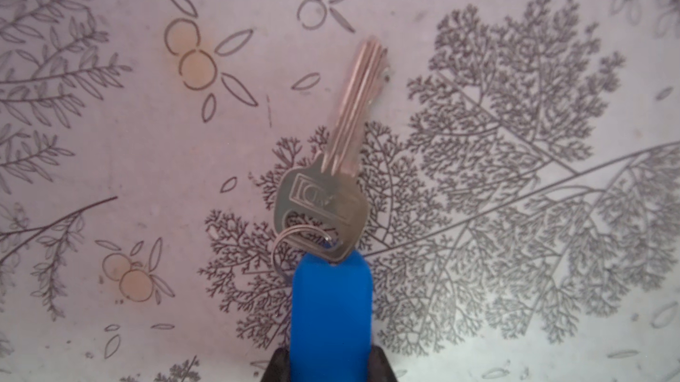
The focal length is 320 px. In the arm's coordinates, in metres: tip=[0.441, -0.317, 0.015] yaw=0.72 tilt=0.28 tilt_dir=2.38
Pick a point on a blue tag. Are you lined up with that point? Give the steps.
Blue tag: at (331, 290)
Spot straight below the gripper: (326, 365)
Gap right in the picture ≈ 0.002 m
Gap up in the picture ≈ 0.025 m
Picture right, in the arm's axes = (cos(yaw), sin(yaw)) = (cos(0.72), sin(0.72)) = (0.752, 0.659)
Picture up, in the arm's axes = (-sin(yaw), cos(yaw)) = (-0.659, 0.752)
Move = gap right × picture right + gap up × picture up = 0.002 × (0.752, 0.659) + 0.025 × (-0.659, 0.752) = (-0.015, 0.020) m
Goal = tip + move = (0.441, -0.317) + (-0.015, 0.020) = (0.426, -0.297) m
Distance to move = √((-0.015)² + 0.020²) = 0.025 m
Lined up (within 0.02 m)? 0.025 ≥ 0.02, so no
